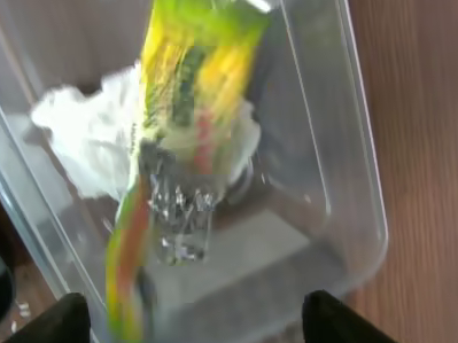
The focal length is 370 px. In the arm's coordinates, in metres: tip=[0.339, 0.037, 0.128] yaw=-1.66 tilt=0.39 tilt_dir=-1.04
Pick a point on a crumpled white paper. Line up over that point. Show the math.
Crumpled white paper: at (91, 133)
Going straight down, the gripper lands at: (123, 184)
Offset right in the picture ~ -0.017 m
Offset up in the picture ~ 0.033 m
Picture right, in the arm's axes = (cos(yaw), sin(yaw)) = (cos(-1.66), sin(-1.66)) = (-0.089, -0.996)
Picture up, in the arm's axes = (-sin(yaw), cos(yaw)) = (0.996, -0.089)
Move = offset right * picture right + offset up * picture up = -0.017 * (-0.089, -0.996) + 0.033 * (0.996, -0.089) = (0.034, 0.014) m
New position = tip + move = (0.339, 0.037) + (0.034, 0.014) = (0.373, 0.051) m
Distance to move = sqrt(0.034**2 + 0.014**2) = 0.037 m
Lined up to begin with (within 0.02 m)? 0.037 >= 0.02, so no
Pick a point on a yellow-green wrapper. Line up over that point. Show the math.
Yellow-green wrapper: at (184, 87)
Going straight down, the gripper lands at: (123, 184)
Offset right in the picture ~ 0.023 m
Offset up in the picture ~ 0.056 m
Picture right, in the arm's axes = (cos(yaw), sin(yaw)) = (cos(-1.66), sin(-1.66)) = (-0.089, -0.996)
Picture up, in the arm's axes = (-sin(yaw), cos(yaw)) = (0.996, -0.089)
Move = offset right * picture right + offset up * picture up = 0.023 * (-0.089, -0.996) + 0.056 * (0.996, -0.089) = (0.054, -0.028) m
New position = tip + move = (0.339, 0.037) + (0.054, -0.028) = (0.393, 0.009) m
Distance to move = sqrt(0.054**2 + (-0.028)**2) = 0.061 m
Lined up to begin with (within 0.02 m)? 0.061 >= 0.02, so no
